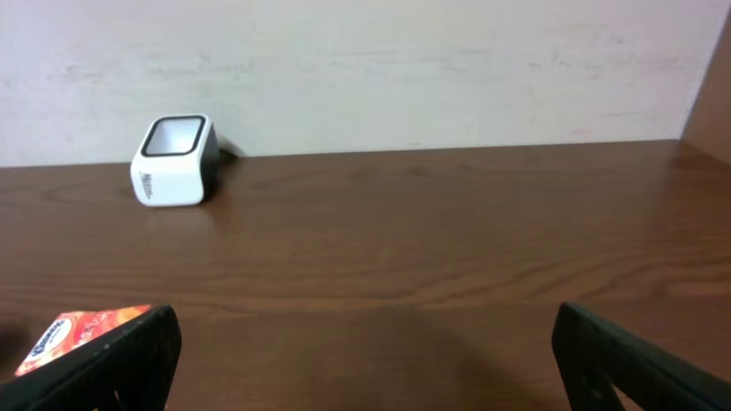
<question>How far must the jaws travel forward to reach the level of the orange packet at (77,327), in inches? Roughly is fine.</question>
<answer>6 inches</answer>
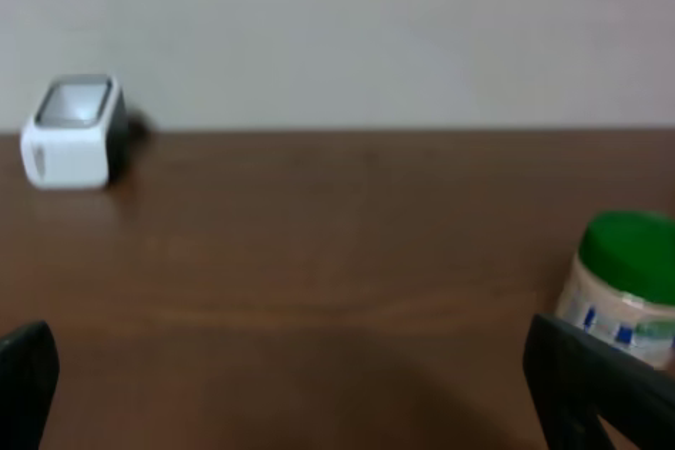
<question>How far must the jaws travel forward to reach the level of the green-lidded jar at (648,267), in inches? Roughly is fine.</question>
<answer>6 inches</answer>
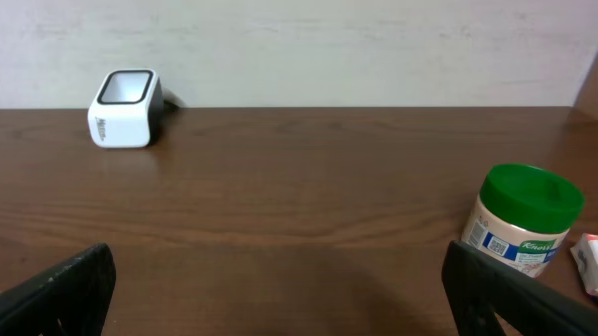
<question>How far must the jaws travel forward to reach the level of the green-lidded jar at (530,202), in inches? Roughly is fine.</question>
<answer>6 inches</answer>
